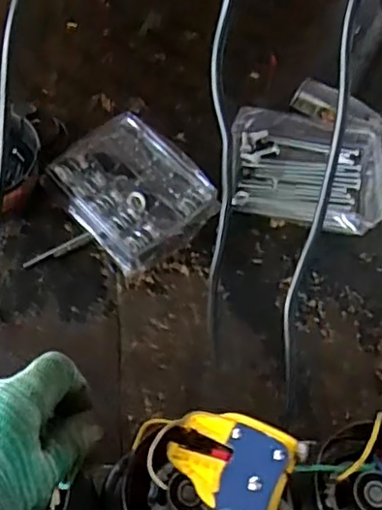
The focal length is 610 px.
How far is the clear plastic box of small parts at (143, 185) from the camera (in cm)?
70.0
